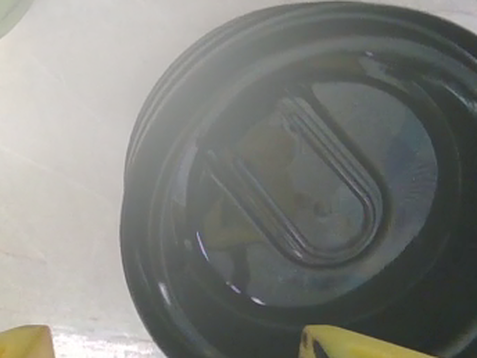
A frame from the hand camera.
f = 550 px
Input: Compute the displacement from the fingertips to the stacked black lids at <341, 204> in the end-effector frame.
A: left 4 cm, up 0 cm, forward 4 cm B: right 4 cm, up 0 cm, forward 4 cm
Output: B
